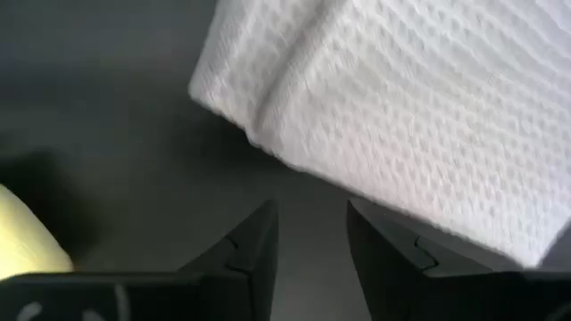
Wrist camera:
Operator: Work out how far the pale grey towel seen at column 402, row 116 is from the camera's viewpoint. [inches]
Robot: 5.6 inches
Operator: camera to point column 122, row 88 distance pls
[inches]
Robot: 5.2 inches
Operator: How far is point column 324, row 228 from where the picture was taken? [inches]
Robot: 6.4 inches
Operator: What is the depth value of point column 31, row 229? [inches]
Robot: 4.9 inches
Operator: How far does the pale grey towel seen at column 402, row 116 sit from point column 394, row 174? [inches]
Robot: 1.2 inches
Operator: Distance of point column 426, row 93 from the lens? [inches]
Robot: 5.5 inches
